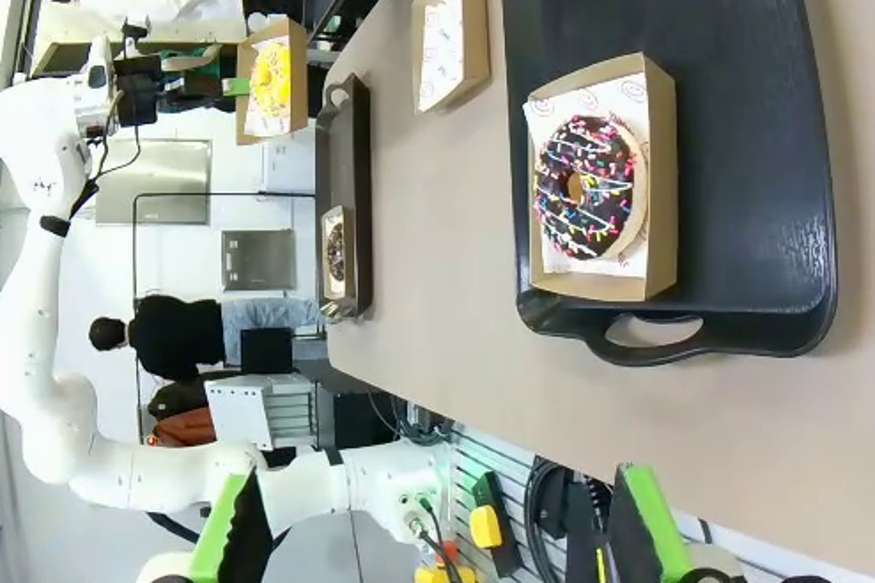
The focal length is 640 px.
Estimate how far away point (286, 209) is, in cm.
454.1
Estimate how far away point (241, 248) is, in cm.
445.2
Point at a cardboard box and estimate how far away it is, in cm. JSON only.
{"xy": [659, 229], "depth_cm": 35.7}
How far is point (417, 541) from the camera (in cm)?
106.8
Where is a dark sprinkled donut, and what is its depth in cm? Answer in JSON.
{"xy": [585, 167], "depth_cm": 38.6}
